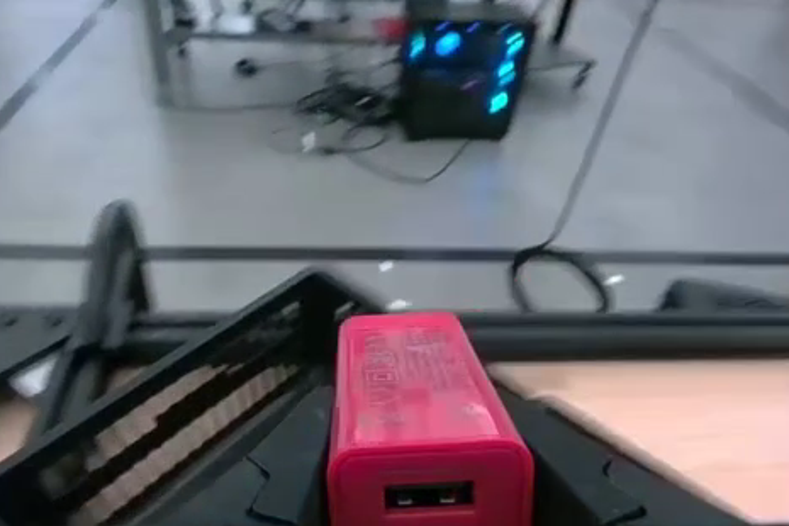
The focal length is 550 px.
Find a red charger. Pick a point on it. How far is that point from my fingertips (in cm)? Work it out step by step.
Where the fingertips would meet: pixel (406, 407), depth ≈ 11.0 cm
Red charger: pixel (428, 458), depth ≈ 7.3 cm
Ahead = object depth - fingertip depth = 7.3 - 11.0 = -3.7 cm
Right of the fingertips ≈ 0.0 cm
Down from the fingertips ≈ 0.1 cm
Total distance = sqrt(ahead^2 + right^2 + down^2) = sqrt((-3.7)^2 + 0.0^2 + 0.1^2) = 3.7 cm
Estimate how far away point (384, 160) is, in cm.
213.2
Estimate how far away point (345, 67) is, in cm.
267.9
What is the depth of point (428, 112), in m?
2.223
